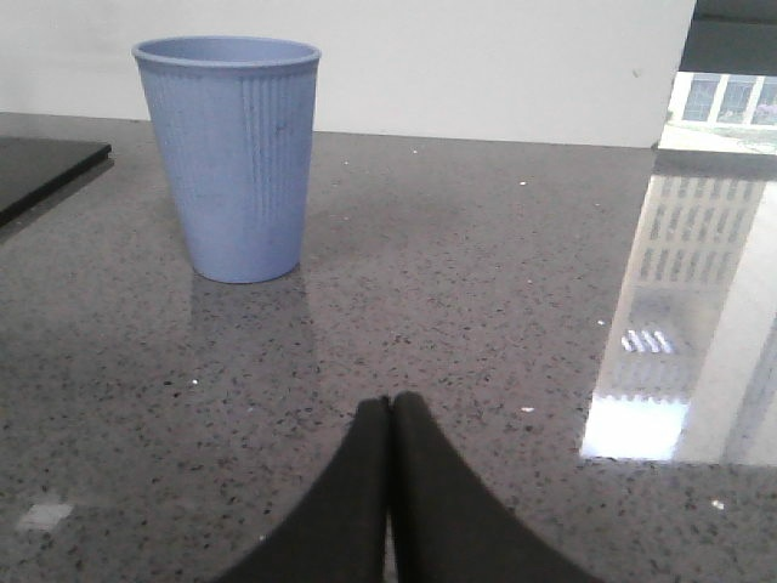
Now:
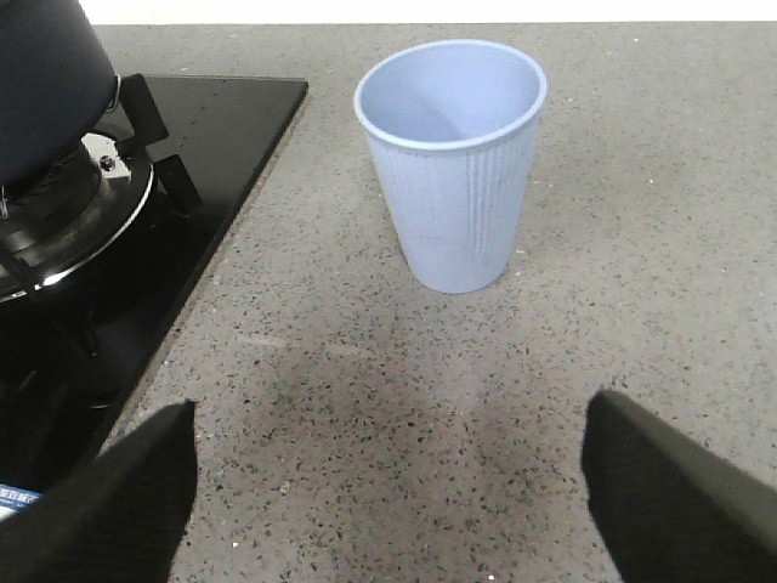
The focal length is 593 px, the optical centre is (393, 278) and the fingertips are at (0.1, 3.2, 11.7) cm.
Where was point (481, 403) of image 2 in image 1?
[255, 362]
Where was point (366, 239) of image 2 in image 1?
[147, 247]
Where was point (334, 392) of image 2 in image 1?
[75, 361]
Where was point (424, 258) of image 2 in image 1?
[202, 228]
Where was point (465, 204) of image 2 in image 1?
[243, 148]
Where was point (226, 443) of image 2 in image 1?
out of view
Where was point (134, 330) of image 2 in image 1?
out of view
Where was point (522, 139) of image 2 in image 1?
[298, 85]
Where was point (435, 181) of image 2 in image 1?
[209, 112]
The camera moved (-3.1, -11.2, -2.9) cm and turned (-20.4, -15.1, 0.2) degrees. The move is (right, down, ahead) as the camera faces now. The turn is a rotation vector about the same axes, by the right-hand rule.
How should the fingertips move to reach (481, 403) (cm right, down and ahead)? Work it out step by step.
In image 1: (255, 362)
Lens distortion: small
Corrected for the turn = (255, 362) rotated by (20.4, 15.1, -0.2) degrees = (414, 148)
Shift in y = 148 − 403 = -255 px
Pixels from centre = 148 − 278 = -130 px
Depth = (focal length × move down − pixels from centre × move ahead) ÷ shift = (593 × (-11.2) − (-130) × (-2.9)) ÷ (-255) = (-6641.6 − 377) ÷ (-255) = -7018.6 ÷ (-255) = 27.5 cm
Right of the camera = (x − centre x) × depth ÷ focal length = (481 − 393) × 27.5 ÷ 593 = 4.1 cm
Down from the camera = (y − centre y) × depth ÷ focal length = (403 − 278) × 27.5 ÷ 593 = 5.8 cm
From the fingertips = (right, down, depth) − fingertips = (4.1, 5.8, 27.5) − (0.1, 3.2, 11.7) = (4.0, 2.6, 15.8) cm
Would the fingertips close on that exact spot? no
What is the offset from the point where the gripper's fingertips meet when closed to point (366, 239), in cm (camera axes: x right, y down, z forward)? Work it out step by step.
In image 1: (147, 247)
Lens distortion: small
Corrected for the turn = (147, 247) rotated by (20.4, 15.1, -0.2) degrees = (304, 32)
Shift in y = 32 − 239 = -207 px
Pixels from centre = 32 − 278 = -246 px
Depth = (focal length × move down − pixels from centre × move ahead) ÷ shift = (593 × (-11.2) − (-246) × (-2.9)) ÷ (-207) = (-6641.6 − 713.4) ÷ (-207) = -7355 ÷ (-207) = 35.5 cm
Right of the camera = (x − centre x) × depth ÷ focal length = (366 − 393) × 35.5 ÷ 593 = -1.6 cm
Down from the camera = (y − centre y) × depth ÷ focal length = (239 − 278) × 35.5 ÷ 593 = -2.3 cm
From the fingertips = (right, down, depth) − fingertips = (-1.6, -2.3, 35.5) − (0.1, 3.2, 11.7) = (-1.7, -5.5, 23.8) cm
Would the fingertips close on that exact spot? no
